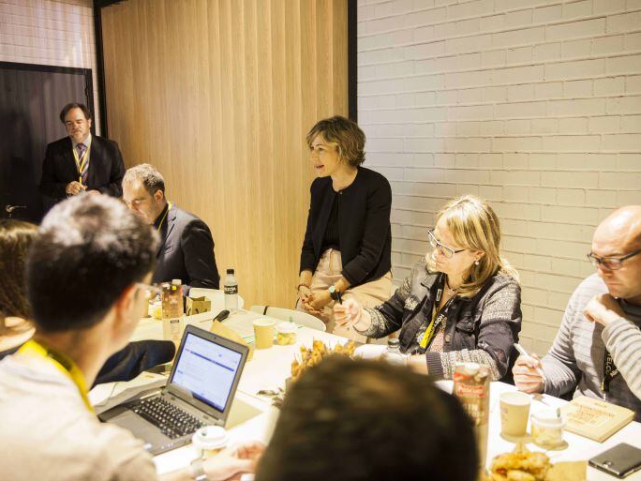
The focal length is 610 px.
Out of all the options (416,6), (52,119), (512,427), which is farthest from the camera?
(52,119)

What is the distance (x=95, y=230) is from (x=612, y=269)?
169 centimetres

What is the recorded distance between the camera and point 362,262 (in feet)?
12.0

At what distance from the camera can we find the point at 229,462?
1500 millimetres

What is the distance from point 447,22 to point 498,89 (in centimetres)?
56

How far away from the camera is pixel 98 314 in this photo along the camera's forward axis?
115 cm

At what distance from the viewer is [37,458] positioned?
3.21 ft

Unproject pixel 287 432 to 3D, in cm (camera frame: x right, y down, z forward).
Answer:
(-3, 18, 57)

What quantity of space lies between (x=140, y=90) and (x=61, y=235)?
5.47 metres

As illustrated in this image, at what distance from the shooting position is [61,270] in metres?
1.09

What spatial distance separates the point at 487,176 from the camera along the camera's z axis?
3.76 metres

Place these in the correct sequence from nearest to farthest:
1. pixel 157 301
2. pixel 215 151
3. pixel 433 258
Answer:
pixel 433 258
pixel 157 301
pixel 215 151

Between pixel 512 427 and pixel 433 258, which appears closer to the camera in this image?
pixel 512 427

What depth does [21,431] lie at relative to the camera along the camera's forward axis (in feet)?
3.27

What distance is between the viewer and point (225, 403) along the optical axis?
1827 millimetres

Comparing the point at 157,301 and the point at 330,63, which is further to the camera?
the point at 330,63

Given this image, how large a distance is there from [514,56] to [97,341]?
3085 millimetres

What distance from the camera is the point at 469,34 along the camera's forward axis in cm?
372

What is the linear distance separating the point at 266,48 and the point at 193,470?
12.5ft

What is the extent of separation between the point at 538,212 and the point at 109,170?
4114 mm

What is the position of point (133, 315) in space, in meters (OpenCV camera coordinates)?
(-0.37, 0.15, 1.22)

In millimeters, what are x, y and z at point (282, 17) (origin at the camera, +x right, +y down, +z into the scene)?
(-282, -1654, 4552)

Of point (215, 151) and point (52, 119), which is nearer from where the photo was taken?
point (215, 151)
